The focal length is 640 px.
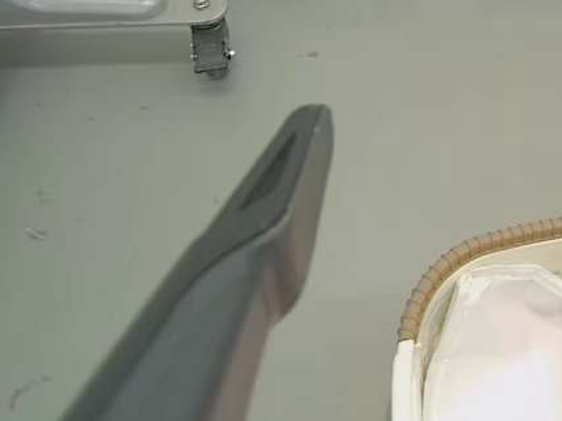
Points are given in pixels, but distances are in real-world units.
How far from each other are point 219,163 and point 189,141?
40 mm

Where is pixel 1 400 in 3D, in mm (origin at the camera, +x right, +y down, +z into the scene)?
(-189, 130, 530)

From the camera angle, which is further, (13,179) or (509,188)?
(13,179)

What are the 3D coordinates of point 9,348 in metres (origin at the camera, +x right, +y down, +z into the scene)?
(-0.193, 0.098, 0.550)

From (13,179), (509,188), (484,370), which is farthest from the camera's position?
(13,179)

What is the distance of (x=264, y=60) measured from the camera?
0.669 meters

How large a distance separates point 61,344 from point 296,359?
0.175 m

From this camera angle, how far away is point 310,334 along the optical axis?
1.691 ft

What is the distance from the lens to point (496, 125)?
1.921 ft

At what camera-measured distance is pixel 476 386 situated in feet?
1.317

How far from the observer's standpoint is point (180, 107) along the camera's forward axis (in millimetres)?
649

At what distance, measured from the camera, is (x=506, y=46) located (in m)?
0.635

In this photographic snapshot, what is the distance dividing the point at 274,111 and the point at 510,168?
23.3cm

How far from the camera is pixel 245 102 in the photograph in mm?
642

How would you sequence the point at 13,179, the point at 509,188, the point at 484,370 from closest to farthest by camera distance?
the point at 484,370 → the point at 509,188 → the point at 13,179

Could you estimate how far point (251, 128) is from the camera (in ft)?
2.053

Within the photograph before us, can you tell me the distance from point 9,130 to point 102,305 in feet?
0.704

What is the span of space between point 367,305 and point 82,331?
0.701 feet

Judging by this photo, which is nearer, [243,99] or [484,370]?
[484,370]

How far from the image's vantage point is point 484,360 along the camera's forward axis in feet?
1.310

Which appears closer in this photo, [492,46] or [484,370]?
[484,370]

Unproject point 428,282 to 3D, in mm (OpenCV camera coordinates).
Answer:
(81, 40, 354)

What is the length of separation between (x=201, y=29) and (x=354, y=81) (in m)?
0.154
